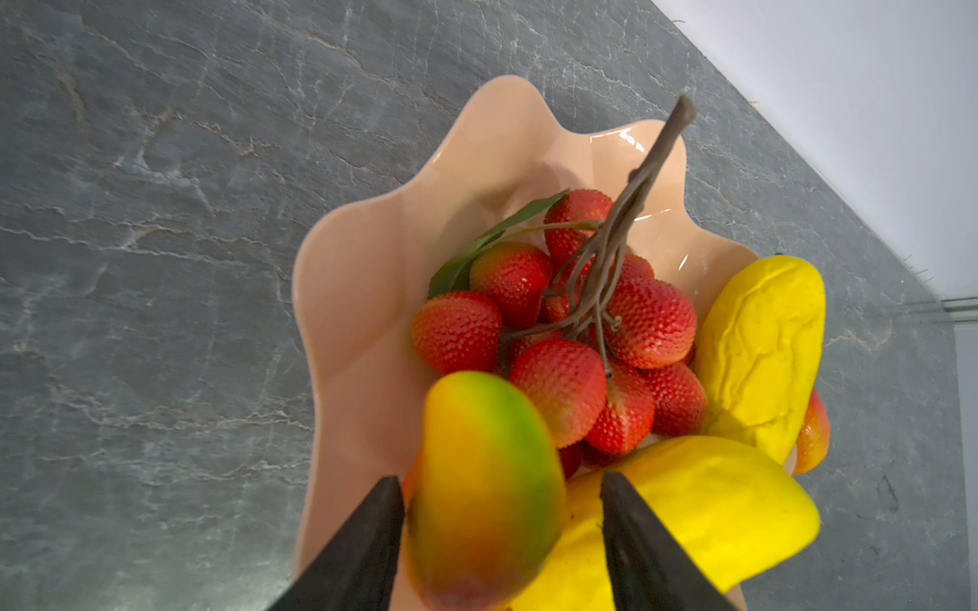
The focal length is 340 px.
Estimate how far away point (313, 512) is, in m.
0.10
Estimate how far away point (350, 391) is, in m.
0.12
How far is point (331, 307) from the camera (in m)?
0.11
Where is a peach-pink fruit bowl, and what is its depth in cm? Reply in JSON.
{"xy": [360, 296], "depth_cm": 12.2}
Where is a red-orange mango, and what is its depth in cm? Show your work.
Position in the image: (482, 487)
Edge pixels: (411, 489), (565, 489)
Span in pixels = 565 - 411 = 154 px
True span ≈ 3.8 cm
Depth = focal length · true span / span in pixels = 340 · 3.8 / 154 = 8.4 cm
